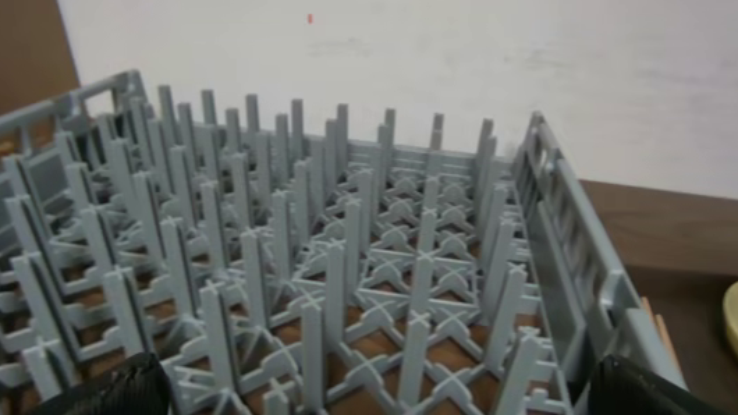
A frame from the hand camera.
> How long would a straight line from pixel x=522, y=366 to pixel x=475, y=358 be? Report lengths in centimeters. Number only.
9.2
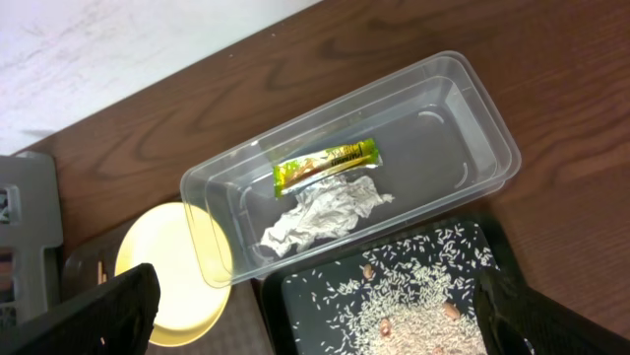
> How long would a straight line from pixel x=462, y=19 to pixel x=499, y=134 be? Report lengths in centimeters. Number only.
21.3
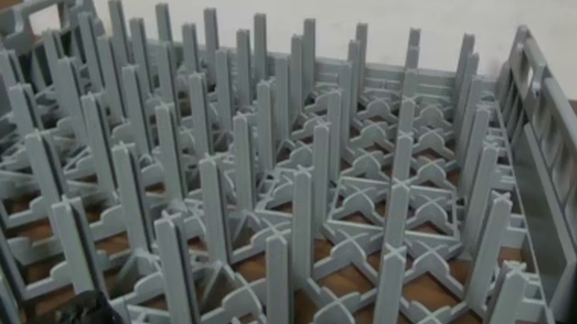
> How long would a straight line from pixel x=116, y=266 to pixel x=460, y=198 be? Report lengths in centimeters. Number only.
25.0
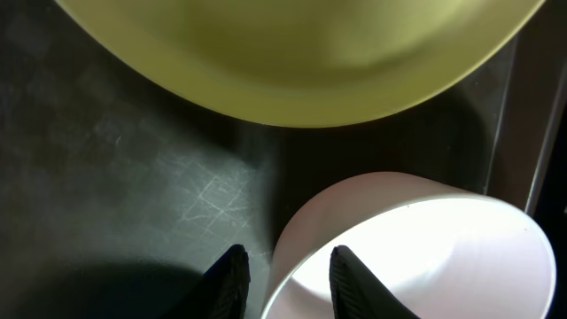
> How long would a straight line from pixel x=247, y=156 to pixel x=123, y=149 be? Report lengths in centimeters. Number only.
5.0
